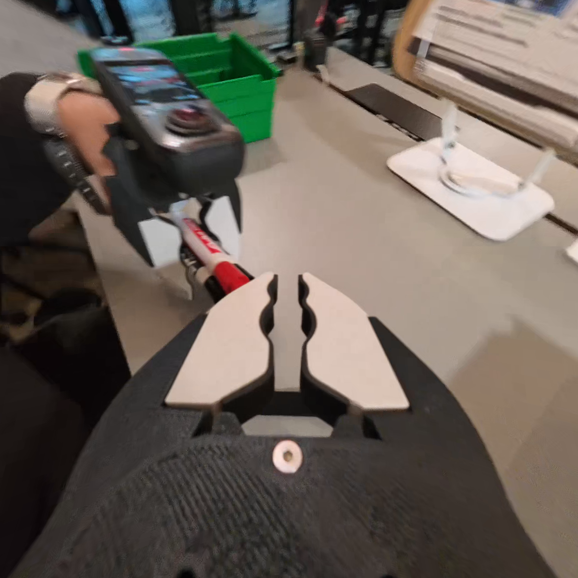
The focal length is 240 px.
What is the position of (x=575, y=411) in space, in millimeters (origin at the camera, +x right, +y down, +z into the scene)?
(273, 117, 231)

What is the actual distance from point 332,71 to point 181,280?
28.68 inches

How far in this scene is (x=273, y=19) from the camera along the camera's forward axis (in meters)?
3.19

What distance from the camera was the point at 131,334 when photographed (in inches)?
10.42

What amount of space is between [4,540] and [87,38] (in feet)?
2.62

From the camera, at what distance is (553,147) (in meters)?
0.25

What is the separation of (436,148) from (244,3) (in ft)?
16.24

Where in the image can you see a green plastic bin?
[225, 78]

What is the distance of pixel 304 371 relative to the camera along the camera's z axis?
7.4 cm

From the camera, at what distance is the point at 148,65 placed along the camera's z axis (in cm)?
13.5

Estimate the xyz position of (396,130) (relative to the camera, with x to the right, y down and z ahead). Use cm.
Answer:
(21.8, -32.1, 49.2)

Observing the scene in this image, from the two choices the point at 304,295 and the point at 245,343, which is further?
the point at 304,295

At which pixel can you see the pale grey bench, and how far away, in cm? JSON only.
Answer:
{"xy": [359, 237], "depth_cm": 34.3}

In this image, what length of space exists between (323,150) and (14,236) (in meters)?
0.45

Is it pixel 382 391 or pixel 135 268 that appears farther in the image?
pixel 135 268

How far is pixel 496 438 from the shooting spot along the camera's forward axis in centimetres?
21.9

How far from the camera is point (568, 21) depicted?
21.6cm

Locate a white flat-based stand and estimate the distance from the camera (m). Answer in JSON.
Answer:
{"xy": [469, 187], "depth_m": 0.385}

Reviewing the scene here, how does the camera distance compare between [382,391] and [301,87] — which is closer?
[382,391]

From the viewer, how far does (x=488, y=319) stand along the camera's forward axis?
280mm
